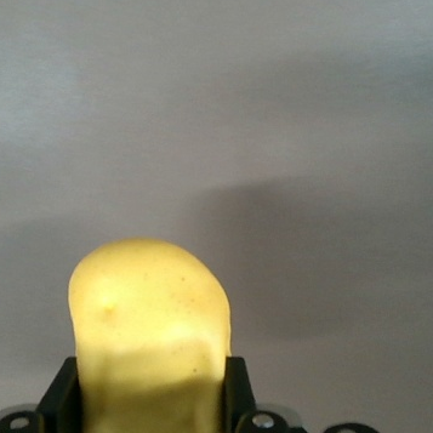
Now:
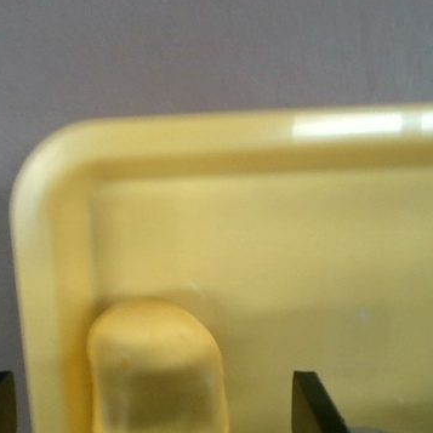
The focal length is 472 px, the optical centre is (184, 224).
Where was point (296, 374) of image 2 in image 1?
on the gripper
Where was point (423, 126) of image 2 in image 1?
out of view
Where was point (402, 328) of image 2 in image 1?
out of view
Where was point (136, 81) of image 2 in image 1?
out of view
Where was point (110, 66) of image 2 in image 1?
out of view
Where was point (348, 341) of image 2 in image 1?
out of view
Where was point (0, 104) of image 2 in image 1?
out of view
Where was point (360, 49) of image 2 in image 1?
out of view
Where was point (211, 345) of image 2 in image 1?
moved
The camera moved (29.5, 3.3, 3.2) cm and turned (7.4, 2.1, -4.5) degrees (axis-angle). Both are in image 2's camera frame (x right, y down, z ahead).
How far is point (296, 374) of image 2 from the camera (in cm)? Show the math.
In image 1: it moves with the camera, so can't triangulate
Depth: about 14.7 cm
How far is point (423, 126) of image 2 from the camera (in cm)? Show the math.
In image 1: out of view, so can't triangulate
Depth: about 18.5 cm
